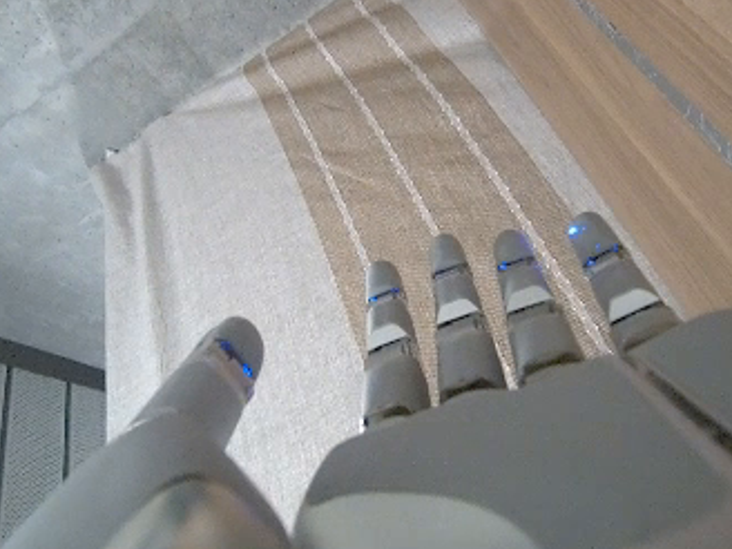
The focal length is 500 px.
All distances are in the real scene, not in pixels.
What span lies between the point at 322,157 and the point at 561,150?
1.264 ft

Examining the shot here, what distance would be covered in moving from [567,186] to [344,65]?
48.6cm

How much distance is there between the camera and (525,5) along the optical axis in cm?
54.6

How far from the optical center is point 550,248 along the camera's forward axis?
0.617 metres

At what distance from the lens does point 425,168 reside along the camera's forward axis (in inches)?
29.40

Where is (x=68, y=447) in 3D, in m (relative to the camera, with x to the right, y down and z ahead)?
(-0.905, 0.482, 1.530)

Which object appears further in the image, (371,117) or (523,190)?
(371,117)

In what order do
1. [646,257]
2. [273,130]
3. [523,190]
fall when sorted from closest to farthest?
[646,257]
[523,190]
[273,130]

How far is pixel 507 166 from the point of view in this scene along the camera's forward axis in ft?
2.259

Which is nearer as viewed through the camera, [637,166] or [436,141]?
[637,166]

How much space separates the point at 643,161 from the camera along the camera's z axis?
1.473 feet

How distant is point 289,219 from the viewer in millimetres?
821

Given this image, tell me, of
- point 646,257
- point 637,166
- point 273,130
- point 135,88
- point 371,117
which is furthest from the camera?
point 135,88

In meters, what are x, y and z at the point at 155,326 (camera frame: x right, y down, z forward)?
(-0.360, 0.082, 0.855)

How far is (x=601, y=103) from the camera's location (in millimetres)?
475

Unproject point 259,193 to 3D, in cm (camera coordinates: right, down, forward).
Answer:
(-18.7, -13.3, 87.8)

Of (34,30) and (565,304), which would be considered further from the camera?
(34,30)

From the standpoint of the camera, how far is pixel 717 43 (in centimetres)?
28.0

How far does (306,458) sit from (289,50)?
2.447 ft

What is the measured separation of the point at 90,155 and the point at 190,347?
23.74 inches

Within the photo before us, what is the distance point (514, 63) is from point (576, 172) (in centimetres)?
18.1

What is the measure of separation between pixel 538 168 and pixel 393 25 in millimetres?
423

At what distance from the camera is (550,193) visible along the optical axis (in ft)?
2.123
